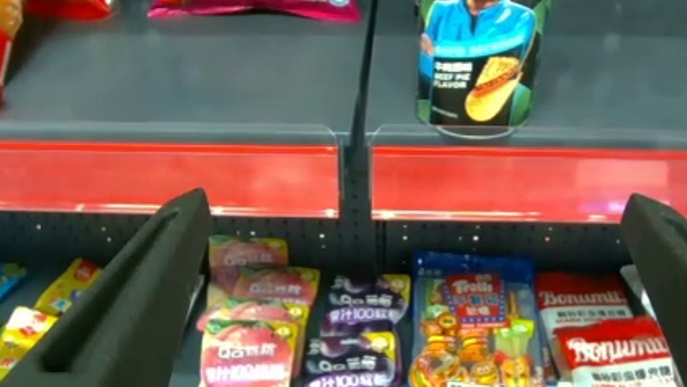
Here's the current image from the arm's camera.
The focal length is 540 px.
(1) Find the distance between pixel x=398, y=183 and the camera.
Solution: 11.2 inches
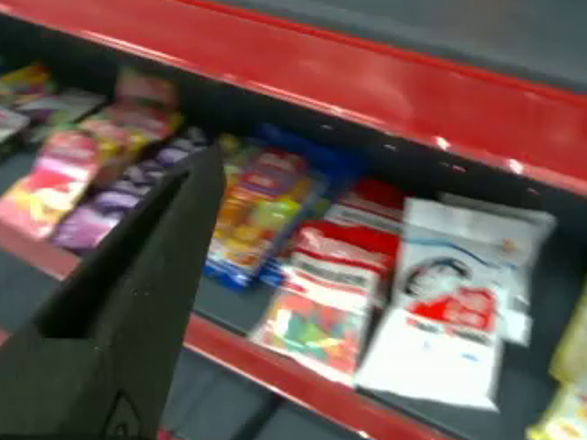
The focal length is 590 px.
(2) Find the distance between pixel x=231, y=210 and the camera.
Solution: 29.9 inches
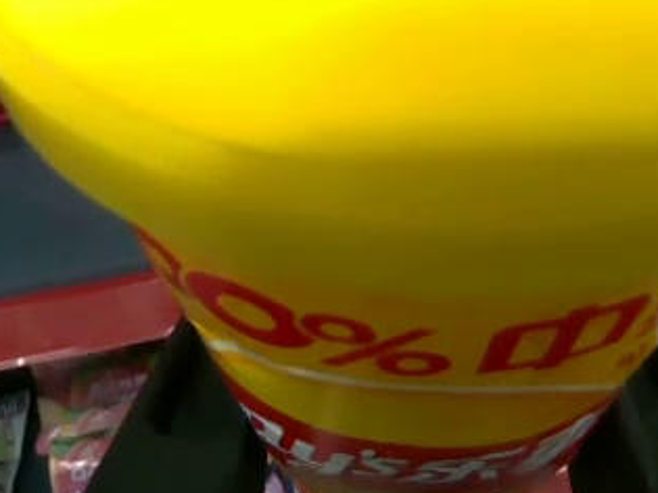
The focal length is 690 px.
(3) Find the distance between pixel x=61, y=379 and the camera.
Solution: 31.2 inches
